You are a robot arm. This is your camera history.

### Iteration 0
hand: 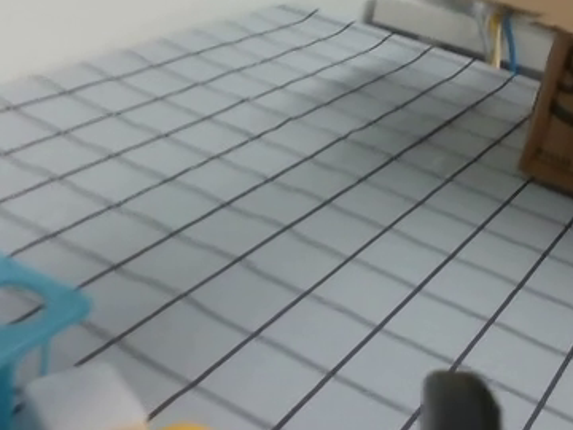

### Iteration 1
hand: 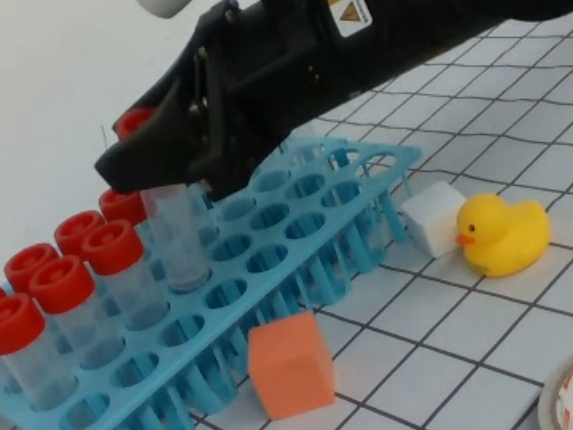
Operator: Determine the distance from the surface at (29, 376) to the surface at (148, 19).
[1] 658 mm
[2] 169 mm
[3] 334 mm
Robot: 3
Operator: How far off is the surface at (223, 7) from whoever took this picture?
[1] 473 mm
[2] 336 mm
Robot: 1
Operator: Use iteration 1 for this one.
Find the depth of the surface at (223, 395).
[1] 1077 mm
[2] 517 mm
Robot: 2
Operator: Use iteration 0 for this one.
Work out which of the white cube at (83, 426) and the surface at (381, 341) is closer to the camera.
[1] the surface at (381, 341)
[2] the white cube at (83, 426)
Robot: 2
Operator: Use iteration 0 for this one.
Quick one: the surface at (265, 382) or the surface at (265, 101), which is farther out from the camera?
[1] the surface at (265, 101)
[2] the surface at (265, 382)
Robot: 1
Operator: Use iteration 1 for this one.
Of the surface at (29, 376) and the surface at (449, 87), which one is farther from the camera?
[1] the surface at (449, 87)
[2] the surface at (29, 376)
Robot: 1
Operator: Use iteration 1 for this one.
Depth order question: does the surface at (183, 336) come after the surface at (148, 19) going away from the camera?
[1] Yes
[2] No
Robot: 2
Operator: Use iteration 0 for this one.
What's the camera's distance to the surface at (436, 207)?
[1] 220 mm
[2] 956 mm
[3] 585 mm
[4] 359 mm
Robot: 3
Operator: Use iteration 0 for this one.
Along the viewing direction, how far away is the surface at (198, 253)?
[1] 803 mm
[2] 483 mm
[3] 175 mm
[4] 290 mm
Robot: 2
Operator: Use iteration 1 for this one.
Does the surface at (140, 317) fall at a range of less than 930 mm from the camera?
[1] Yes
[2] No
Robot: 1
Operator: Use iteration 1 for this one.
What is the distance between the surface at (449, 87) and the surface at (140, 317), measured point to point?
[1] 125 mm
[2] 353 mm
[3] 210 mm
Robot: 2
